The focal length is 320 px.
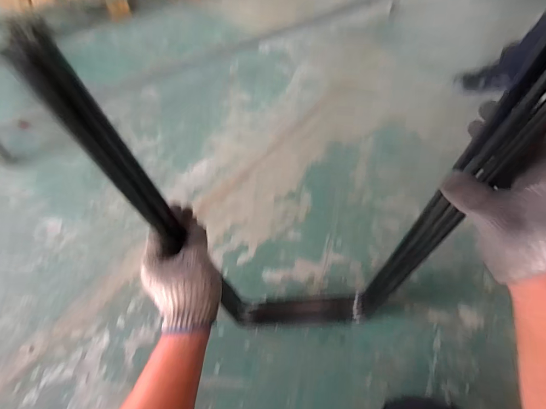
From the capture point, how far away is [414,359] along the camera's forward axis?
0.789m

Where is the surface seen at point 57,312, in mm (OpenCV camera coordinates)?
(-600, 304, 959)

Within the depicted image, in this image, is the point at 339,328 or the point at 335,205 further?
the point at 335,205

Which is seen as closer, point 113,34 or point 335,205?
point 335,205

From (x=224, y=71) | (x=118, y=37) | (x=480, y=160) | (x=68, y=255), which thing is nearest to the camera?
(x=480, y=160)

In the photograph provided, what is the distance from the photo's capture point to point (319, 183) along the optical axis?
43.41 inches

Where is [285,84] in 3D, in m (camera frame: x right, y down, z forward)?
(0.062, -0.543, 1.414)

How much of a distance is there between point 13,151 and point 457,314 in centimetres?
160.4

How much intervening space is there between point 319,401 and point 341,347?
0.133 m

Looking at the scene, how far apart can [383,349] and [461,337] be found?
0.218 metres

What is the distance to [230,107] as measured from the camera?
1367 millimetres

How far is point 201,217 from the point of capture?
1.076 meters

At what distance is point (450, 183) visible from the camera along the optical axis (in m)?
0.271

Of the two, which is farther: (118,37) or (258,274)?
(118,37)

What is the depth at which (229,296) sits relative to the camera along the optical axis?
79.4 cm

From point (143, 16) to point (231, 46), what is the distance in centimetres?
56.9

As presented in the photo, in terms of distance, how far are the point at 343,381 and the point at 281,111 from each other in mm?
1018

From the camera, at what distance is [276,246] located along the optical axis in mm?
1006

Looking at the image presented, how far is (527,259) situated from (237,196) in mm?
942

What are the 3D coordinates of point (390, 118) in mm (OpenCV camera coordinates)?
(474, -344, 1219)

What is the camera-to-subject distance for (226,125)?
1326 millimetres

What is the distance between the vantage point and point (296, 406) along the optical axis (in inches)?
30.32

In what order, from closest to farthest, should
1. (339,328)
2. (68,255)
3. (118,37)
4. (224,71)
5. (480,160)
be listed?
(480,160), (339,328), (68,255), (224,71), (118,37)
